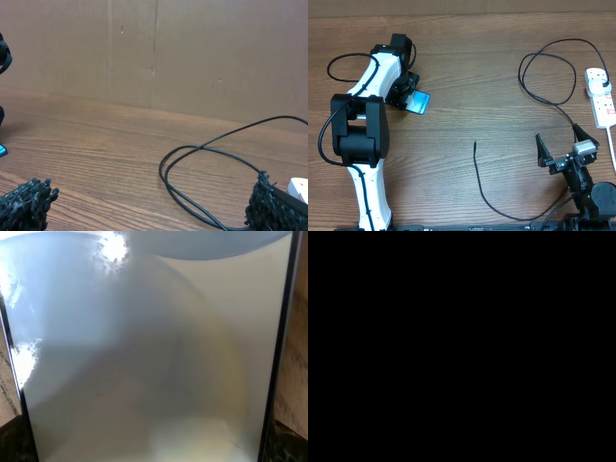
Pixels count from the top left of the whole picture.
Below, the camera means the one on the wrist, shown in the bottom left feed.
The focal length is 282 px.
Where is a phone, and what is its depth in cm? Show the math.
Position in the image: (144, 333)
Edge pixels: (5, 332), (284, 332)
Span in the image = 284 − 5 = 279 px
True span ≈ 7.2 cm
Depth = focal length × true span / span in the image = 282 × 7.2 / 279 = 7.3 cm
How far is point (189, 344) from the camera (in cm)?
7.2
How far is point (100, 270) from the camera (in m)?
0.07
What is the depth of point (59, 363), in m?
0.07
